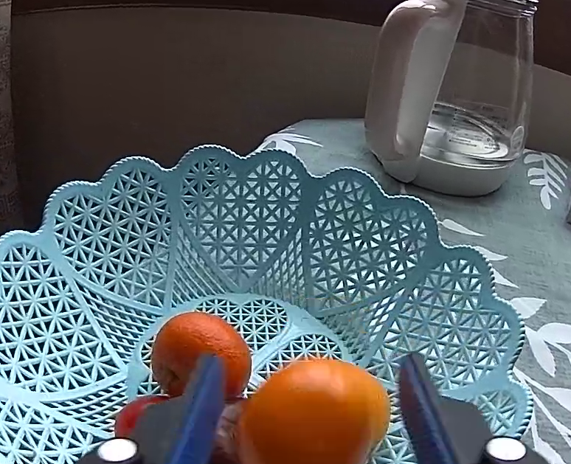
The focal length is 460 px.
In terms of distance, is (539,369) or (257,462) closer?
(257,462)

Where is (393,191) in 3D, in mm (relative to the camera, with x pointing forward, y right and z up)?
(372, 90, 34)

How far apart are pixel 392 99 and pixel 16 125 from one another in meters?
0.806

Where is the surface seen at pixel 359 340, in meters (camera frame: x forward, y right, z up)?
(0.215, 0.036, -0.053)

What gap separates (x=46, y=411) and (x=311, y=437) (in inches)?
3.88

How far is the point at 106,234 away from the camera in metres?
0.212

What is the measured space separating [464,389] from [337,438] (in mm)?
73

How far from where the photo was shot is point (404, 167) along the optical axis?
1.244 feet

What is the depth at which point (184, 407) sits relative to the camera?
0.303 feet

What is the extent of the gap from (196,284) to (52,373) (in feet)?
0.303

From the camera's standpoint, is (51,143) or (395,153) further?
(51,143)

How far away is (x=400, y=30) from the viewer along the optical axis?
0.291 meters

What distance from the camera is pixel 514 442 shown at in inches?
2.83

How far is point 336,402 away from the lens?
119 mm

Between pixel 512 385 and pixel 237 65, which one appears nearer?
pixel 512 385

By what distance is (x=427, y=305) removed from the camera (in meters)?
0.206

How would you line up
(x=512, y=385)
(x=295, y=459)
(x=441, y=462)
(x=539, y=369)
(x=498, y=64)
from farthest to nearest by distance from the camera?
1. (x=498, y=64)
2. (x=539, y=369)
3. (x=512, y=385)
4. (x=295, y=459)
5. (x=441, y=462)

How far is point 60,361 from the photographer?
0.166m

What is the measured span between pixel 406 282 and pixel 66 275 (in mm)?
162

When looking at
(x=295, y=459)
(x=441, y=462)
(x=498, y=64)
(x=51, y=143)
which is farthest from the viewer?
(x=51, y=143)

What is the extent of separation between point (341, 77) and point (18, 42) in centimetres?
62.5

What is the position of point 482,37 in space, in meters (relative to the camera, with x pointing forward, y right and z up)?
(0.326, 0.160, 0.162)

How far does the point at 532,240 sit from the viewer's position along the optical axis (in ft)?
1.047
